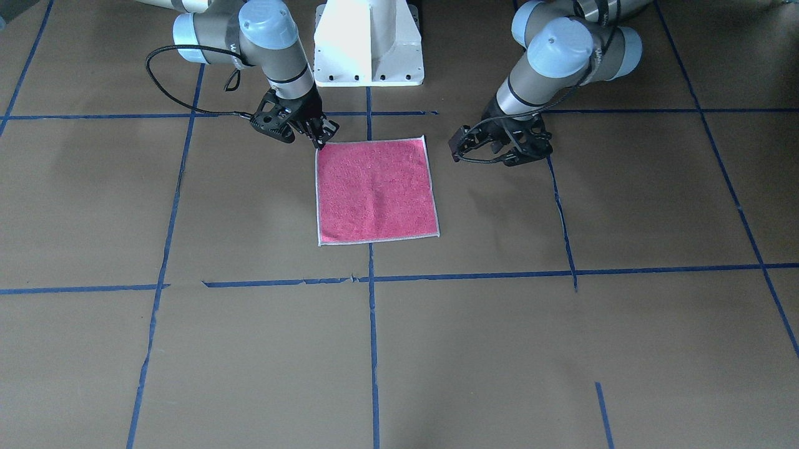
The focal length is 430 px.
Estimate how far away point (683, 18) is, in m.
1.189
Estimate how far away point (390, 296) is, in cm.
82.0
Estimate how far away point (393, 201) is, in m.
0.905
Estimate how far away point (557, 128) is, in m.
1.008
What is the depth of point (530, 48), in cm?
60.5
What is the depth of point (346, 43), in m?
1.040
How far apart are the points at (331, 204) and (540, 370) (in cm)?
51.4
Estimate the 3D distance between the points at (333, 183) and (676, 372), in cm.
75.1
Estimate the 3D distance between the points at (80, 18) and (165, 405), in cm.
98.1
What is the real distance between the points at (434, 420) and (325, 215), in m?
0.440
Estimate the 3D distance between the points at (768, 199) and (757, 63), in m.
0.421
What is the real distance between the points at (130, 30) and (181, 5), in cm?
43.4
